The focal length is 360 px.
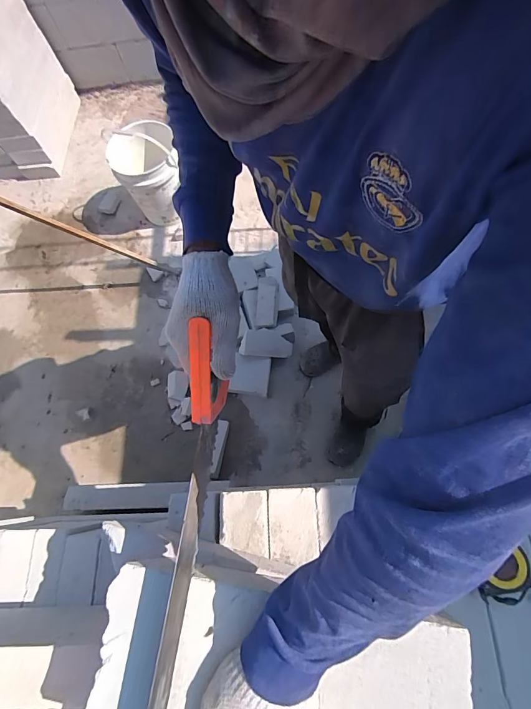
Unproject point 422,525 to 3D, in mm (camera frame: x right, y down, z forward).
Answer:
(90, 99, 210)

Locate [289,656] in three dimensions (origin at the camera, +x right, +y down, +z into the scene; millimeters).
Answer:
(21, 260, 313)

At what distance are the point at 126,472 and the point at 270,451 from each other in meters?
0.539

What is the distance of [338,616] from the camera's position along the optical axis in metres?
0.274

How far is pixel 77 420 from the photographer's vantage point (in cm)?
142.5

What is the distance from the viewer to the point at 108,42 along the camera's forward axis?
176.5 cm

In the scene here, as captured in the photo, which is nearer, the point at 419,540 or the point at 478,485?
the point at 478,485

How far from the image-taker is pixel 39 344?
157.3cm

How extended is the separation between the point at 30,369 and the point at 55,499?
1.811 ft

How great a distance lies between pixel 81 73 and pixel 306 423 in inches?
83.24

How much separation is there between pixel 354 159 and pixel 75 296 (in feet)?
5.567

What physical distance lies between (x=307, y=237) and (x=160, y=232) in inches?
59.34

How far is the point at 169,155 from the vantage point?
1.393 m

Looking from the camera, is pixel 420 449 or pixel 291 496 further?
pixel 291 496

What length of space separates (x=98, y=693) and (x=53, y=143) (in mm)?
2144

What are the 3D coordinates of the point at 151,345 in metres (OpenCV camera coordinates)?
(-0.477, -0.038, 1.516)

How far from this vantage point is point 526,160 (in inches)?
4.75

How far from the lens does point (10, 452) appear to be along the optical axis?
55.11 inches

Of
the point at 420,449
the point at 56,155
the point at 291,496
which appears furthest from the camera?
the point at 56,155

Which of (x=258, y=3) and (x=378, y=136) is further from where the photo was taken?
(x=378, y=136)

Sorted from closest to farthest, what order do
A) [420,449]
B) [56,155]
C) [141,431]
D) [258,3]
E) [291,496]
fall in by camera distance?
[258,3]
[420,449]
[291,496]
[141,431]
[56,155]

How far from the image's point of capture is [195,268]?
15.57 inches

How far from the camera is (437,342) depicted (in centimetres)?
19.1
